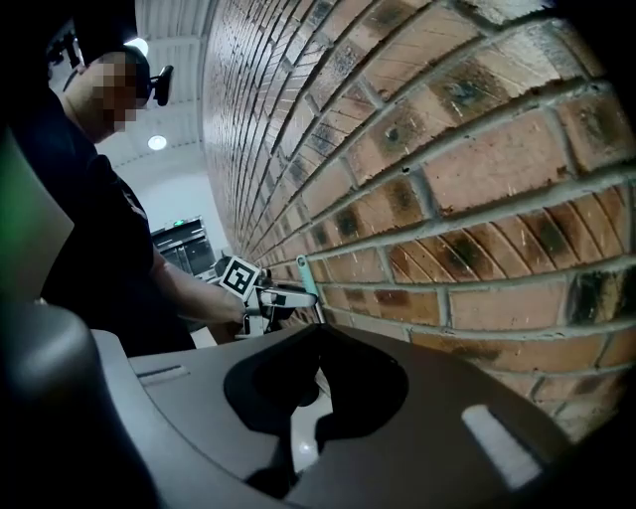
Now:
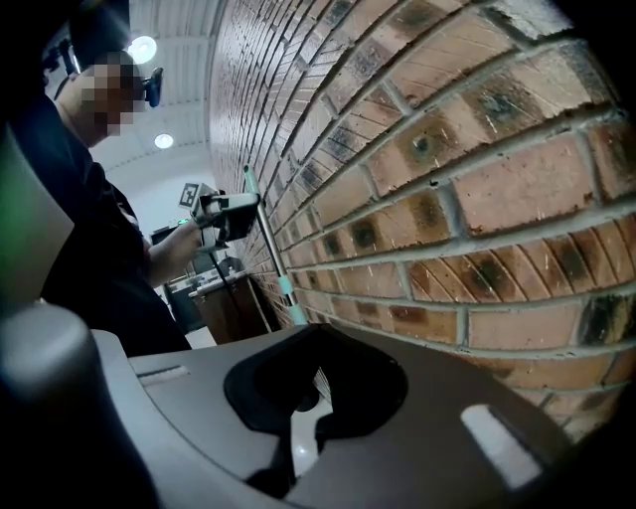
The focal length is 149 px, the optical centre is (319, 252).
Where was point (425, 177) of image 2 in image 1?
[398, 164]
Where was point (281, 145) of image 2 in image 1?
[271, 143]
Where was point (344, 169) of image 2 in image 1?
[326, 163]
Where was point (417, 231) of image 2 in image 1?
[393, 215]
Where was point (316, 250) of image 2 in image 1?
[306, 241]
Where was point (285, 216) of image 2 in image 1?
[277, 211]
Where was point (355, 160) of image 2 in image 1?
[335, 154]
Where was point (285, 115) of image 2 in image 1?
[273, 114]
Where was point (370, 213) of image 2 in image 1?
[351, 202]
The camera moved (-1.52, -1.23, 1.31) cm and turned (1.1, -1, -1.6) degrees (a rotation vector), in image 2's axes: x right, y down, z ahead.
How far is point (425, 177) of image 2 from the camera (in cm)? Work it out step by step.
In image 1: (398, 164)
Lens distortion: too large to triangulate
Depth ≈ 10.7 cm
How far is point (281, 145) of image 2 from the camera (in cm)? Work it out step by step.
In image 1: (271, 143)
Lens distortion: too large to triangulate
Depth ≈ 27.4 cm
